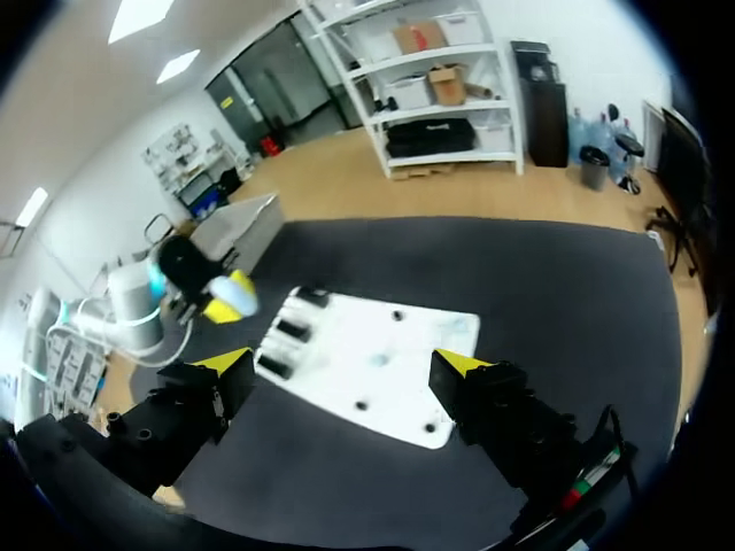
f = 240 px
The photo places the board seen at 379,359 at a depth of 0.27 metres.
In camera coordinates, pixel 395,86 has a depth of 1.32 metres.
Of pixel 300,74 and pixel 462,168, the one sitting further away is pixel 300,74.
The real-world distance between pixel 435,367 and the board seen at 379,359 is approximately 0.18 metres.
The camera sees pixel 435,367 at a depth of 0.11 metres.
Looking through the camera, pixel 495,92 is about 1.26 metres away.
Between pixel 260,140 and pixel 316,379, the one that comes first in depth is pixel 316,379.
